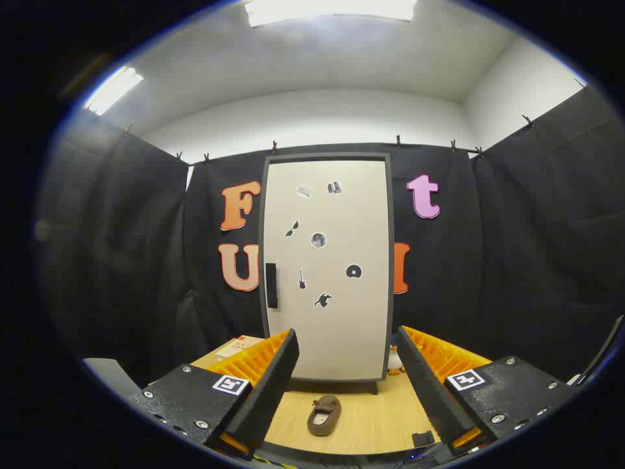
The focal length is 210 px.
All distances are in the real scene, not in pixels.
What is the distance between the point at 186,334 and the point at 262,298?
86.3cm

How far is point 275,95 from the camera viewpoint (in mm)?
1686

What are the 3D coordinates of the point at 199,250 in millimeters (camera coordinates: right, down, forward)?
(-712, 104, 1200)

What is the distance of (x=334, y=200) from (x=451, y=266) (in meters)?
0.873

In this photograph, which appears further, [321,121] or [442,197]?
[321,121]

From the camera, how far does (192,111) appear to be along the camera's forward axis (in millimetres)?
1876

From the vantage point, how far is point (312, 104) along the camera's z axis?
1588 mm

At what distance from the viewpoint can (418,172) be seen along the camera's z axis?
111.3cm

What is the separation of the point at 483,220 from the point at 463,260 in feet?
1.084

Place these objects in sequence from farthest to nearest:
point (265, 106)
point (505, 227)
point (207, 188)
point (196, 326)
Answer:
point (265, 106) → point (207, 188) → point (196, 326) → point (505, 227)

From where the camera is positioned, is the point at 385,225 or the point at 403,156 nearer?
the point at 385,225

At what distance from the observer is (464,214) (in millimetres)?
1003

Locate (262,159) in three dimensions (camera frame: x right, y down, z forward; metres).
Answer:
(-0.335, -0.555, 1.281)

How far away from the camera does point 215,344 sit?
108.1 centimetres

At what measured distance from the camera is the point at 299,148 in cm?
123.4

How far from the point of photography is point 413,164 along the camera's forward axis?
3.705 ft

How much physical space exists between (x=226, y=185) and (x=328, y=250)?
103.3 centimetres

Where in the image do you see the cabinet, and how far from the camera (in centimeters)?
(325,267), 56.4 centimeters
